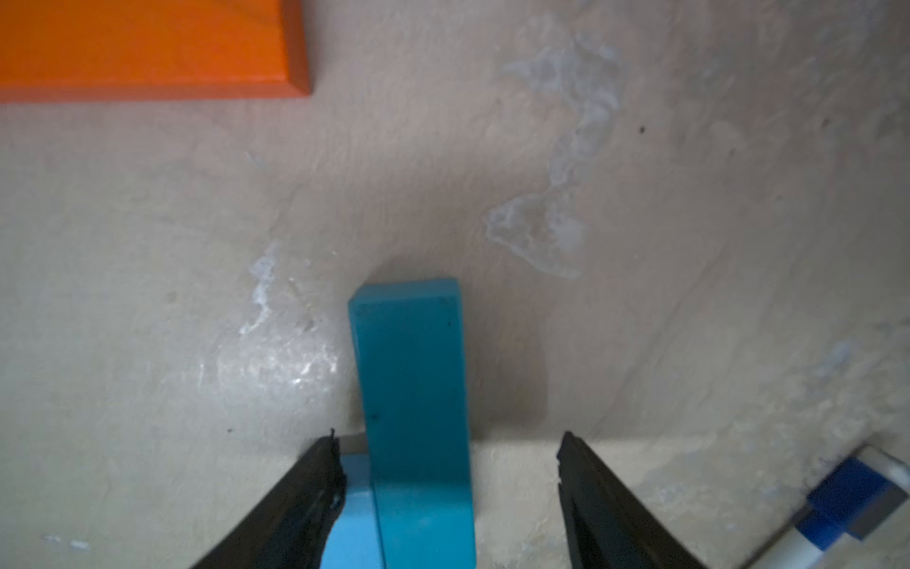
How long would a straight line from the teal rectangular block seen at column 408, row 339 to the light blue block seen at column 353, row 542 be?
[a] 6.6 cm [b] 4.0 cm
[a] 6.6 cm
